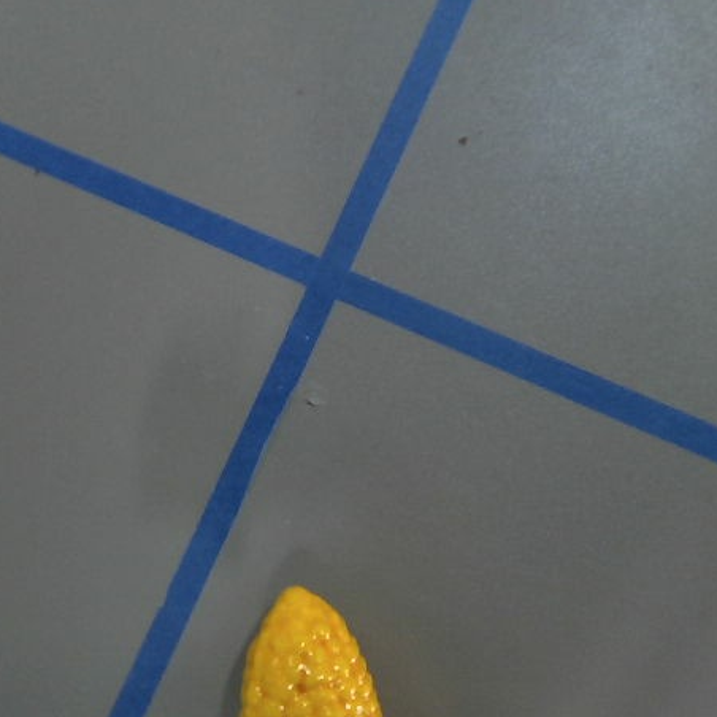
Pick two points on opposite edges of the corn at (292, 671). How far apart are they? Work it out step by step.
Actual span ≈ 3.3 cm
Edges: (245, 671), (367, 671)
Span in pixels = 367 − 245 = 122 px
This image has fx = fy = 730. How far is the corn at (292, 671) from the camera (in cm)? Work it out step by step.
Depth = focal length × actual span / span in pixels = 730 × 3.3 / 122 = 19.7 cm
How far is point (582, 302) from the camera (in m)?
0.224
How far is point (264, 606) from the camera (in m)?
0.225
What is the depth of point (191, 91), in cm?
23.7
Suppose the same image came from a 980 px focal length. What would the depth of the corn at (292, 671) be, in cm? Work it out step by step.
Depth = focal length × actual span / span in pixels = 980 × 3.3 / 122 = 26.5 cm
